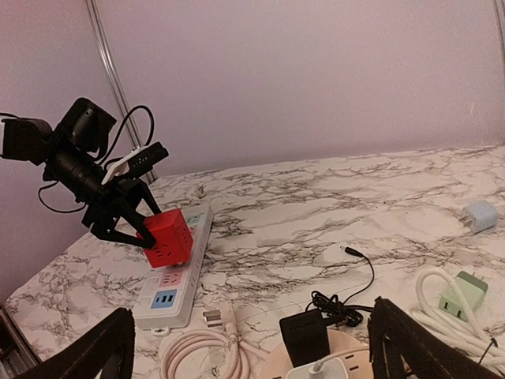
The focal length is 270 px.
Prompt: Compared with the black square adapter, does the red cube-shaped plastic socket block at pixel (170, 250) need the focus ring turned more toward infinity?
Response: yes

Prompt: If the two objects were slid sideways until they lined up along the camera's line of sight, which would block the other from view, the black square adapter or the red cube-shaped plastic socket block at pixel (170, 250)?
Response: the black square adapter

Prompt: Approaching the red cube-shaped plastic socket block at pixel (170, 250) to sweep it over to the black square adapter: come at it from the right or left, in camera terms?
Response: left

Prompt: Two claims: the red cube-shaped plastic socket block at pixel (170, 250) is to the left of the black square adapter, or the red cube-shaped plastic socket block at pixel (170, 250) is to the right of the black square adapter, from the camera's view. Which direction appears in the false claim: right or left?
Response: right

